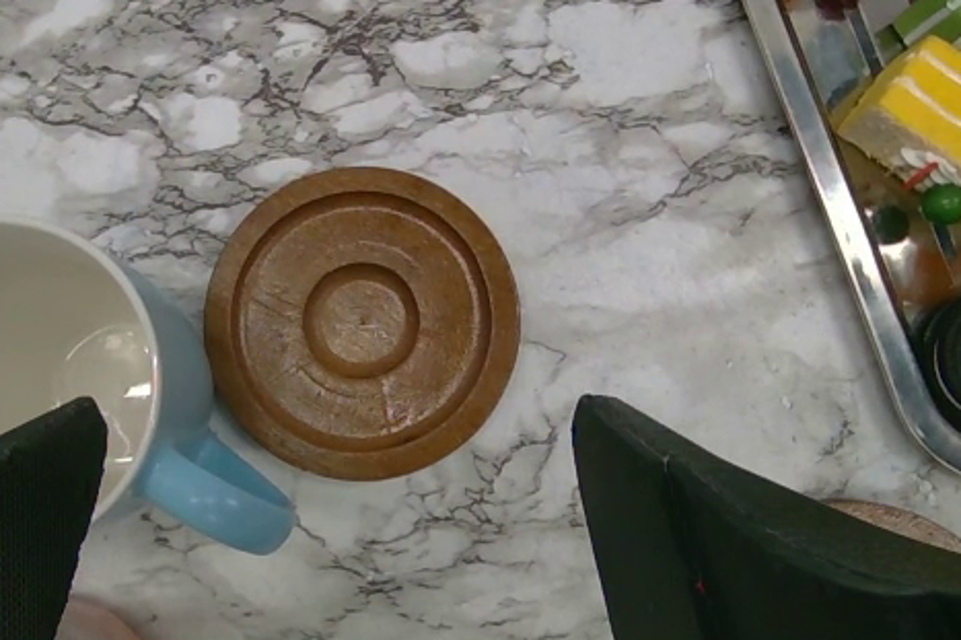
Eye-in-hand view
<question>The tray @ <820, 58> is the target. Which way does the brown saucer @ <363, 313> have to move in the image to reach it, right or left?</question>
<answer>right</answer>
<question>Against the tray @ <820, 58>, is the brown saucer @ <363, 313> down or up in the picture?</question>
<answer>down</answer>
